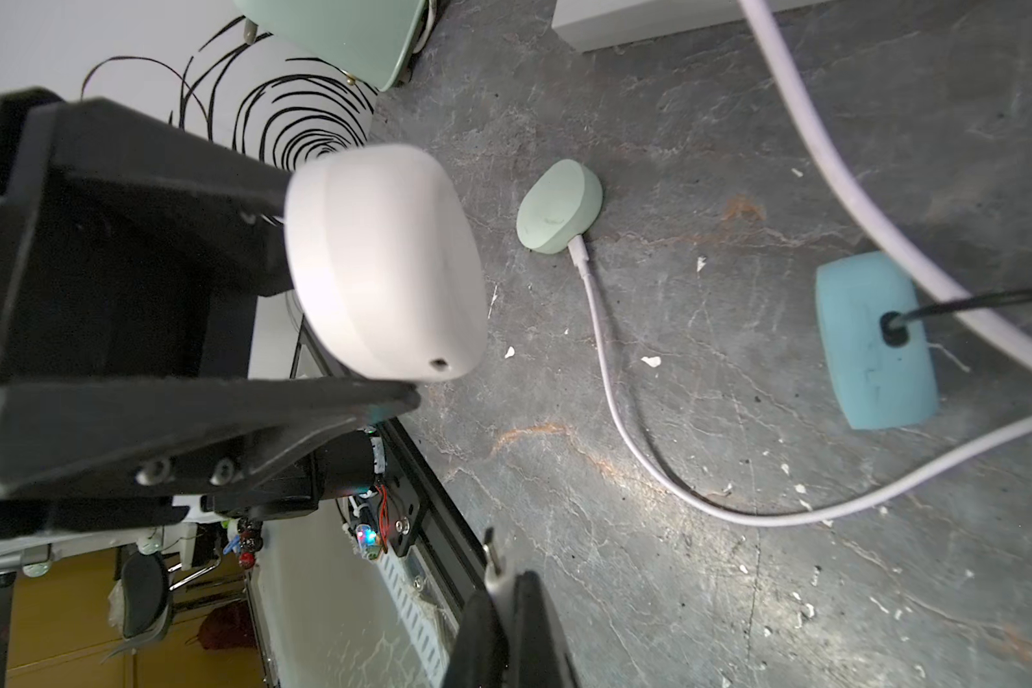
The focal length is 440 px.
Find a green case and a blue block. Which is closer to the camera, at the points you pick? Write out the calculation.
Green case: pixel (559, 206), depth ≈ 28.6 cm
Blue block: pixel (876, 341), depth ≈ 16.1 cm
Compare the depths: 16.1 < 28.6
Closer to the camera: blue block
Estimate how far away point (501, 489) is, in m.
0.32
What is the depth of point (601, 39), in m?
0.30
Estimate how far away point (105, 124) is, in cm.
9.3
